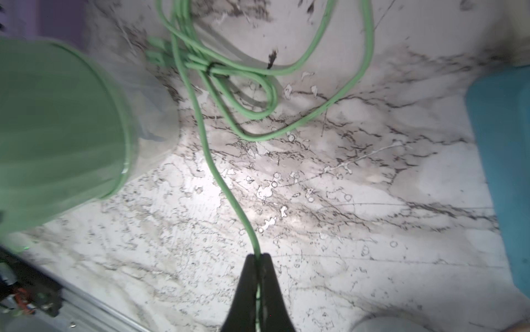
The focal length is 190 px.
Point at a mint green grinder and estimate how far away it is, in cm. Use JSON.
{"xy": [69, 147], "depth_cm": 8.0}
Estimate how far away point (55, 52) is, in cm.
8.8
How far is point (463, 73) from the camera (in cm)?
11.3
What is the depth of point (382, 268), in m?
0.162
